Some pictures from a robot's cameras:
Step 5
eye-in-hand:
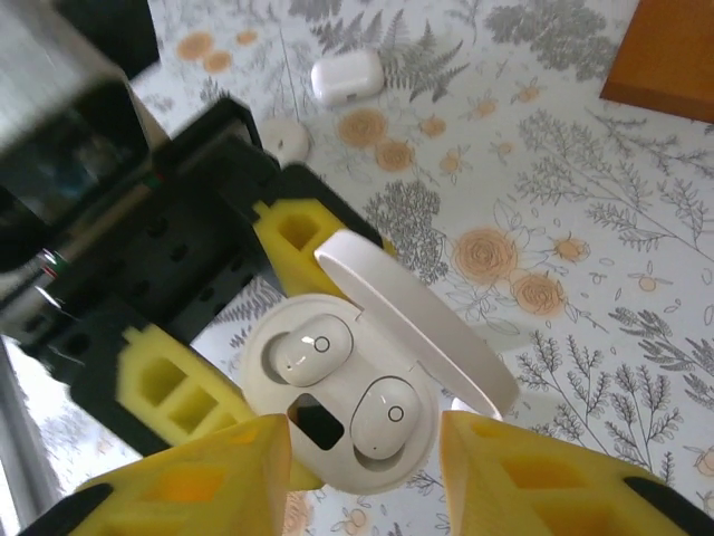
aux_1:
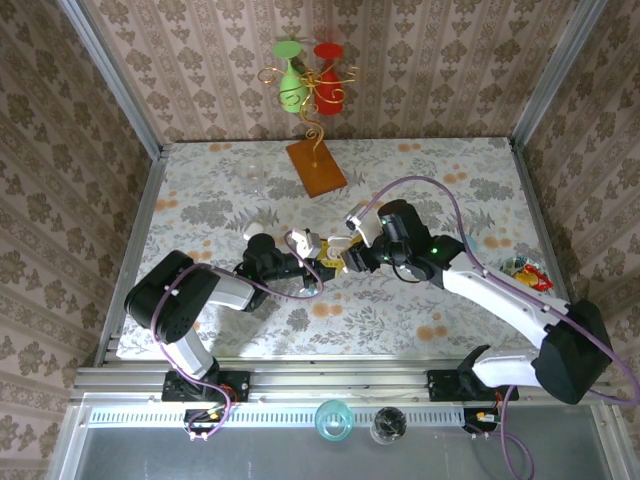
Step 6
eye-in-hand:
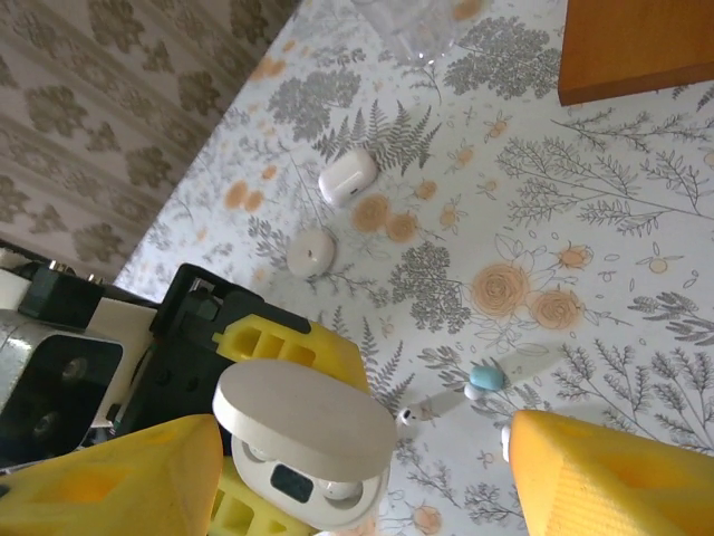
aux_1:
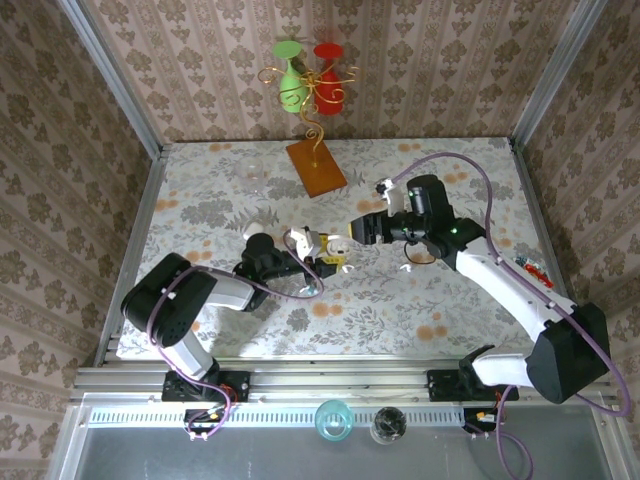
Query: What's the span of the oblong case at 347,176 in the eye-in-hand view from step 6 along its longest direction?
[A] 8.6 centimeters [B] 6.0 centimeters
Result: [B] 6.0 centimeters
